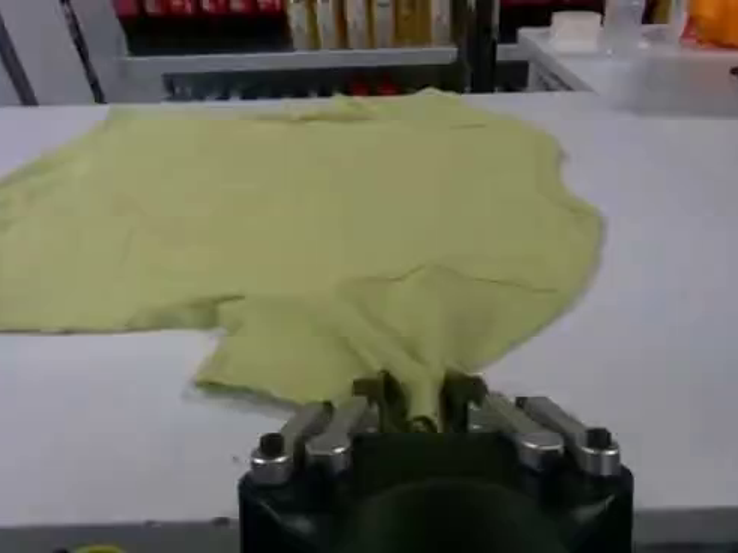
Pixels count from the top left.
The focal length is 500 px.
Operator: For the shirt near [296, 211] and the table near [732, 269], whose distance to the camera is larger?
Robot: The shirt.
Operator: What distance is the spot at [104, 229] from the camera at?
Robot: 0.40 m.
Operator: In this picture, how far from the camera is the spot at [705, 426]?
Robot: 0.21 m.
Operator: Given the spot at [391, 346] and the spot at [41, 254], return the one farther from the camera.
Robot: The spot at [41, 254].
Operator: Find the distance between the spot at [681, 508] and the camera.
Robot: 0.18 m.
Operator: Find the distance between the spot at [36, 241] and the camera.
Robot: 0.39 m.
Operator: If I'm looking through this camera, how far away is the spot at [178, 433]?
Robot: 0.23 m.
